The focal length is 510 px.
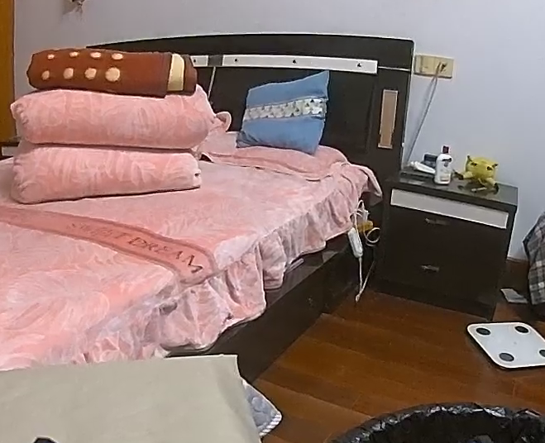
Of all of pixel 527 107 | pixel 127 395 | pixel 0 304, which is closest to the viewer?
pixel 127 395

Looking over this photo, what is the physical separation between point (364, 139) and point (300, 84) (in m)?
0.365

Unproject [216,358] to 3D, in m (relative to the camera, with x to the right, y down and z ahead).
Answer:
(-0.070, 0.170, 0.618)

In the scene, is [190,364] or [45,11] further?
[45,11]

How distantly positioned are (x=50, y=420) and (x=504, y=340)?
1588mm

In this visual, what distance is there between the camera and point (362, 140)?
2210mm

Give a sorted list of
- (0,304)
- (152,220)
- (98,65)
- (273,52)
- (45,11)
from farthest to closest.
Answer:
(45,11) > (273,52) > (98,65) > (152,220) > (0,304)

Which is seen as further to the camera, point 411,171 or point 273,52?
point 273,52

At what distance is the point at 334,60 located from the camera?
222.1cm

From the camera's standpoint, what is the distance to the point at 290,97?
7.118 feet

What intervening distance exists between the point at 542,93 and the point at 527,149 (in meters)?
0.252

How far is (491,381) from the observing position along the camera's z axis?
1418 mm

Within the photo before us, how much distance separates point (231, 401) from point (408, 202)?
1.484 m

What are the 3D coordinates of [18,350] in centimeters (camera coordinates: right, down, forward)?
(-39.2, 18.5, 69.6)

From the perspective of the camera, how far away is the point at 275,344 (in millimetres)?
1455

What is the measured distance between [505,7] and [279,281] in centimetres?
153.4

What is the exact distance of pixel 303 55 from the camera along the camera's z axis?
229.0 cm

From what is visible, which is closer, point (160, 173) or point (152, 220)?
point (152, 220)

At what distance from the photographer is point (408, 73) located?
2101 mm

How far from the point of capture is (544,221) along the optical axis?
177.4 centimetres

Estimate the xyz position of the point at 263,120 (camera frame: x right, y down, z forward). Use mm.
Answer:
(-38, -441, 2184)

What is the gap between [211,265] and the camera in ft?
3.733

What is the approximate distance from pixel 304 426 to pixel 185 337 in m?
0.416
